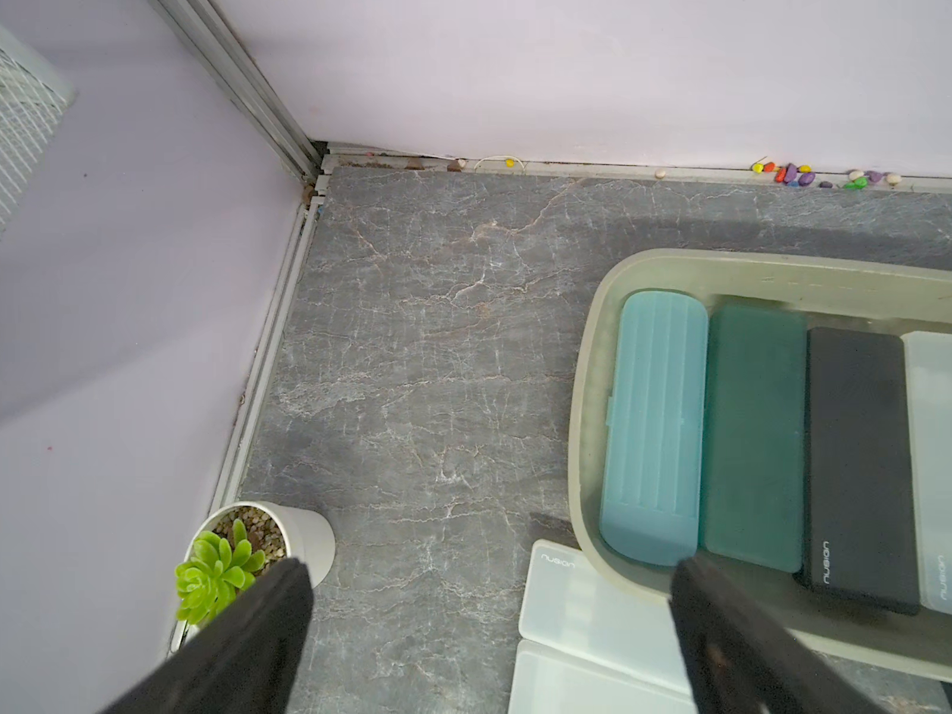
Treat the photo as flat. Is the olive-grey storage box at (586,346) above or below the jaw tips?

Above.

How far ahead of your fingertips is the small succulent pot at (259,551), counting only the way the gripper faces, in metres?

Approximately 0.139 m.

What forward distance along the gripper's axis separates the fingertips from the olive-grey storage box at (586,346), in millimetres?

Approximately 234 mm.

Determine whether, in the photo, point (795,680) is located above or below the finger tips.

Below.

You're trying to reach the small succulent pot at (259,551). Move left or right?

Left.

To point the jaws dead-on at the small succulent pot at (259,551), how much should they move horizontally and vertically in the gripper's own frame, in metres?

Left 0.164 m and down 0.168 m.

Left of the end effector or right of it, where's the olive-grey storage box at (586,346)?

Right.

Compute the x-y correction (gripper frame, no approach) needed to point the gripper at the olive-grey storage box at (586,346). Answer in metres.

Right 0.086 m and down 0.057 m.

